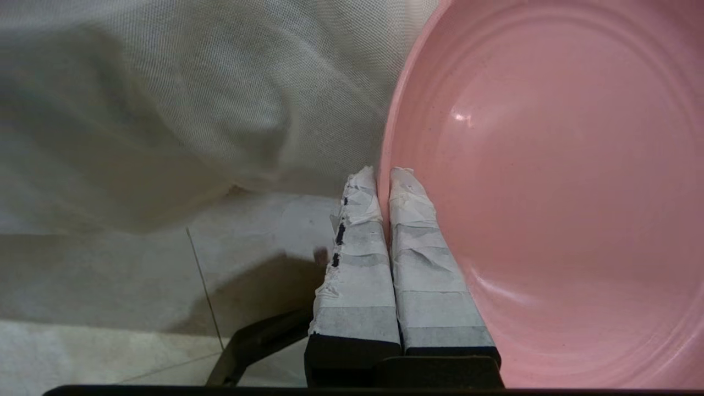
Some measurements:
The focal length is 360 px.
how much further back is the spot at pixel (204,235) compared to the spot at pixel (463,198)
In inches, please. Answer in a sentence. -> The gap is 17 inches.
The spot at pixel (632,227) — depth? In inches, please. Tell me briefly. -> Maybe 7 inches.
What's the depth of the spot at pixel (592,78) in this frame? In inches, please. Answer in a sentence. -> That's 7 inches.
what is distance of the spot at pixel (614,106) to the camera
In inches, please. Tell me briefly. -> Roughly 7 inches from the viewpoint.
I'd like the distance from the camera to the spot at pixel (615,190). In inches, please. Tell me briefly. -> Around 7 inches.
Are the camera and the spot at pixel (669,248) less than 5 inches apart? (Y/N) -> N.
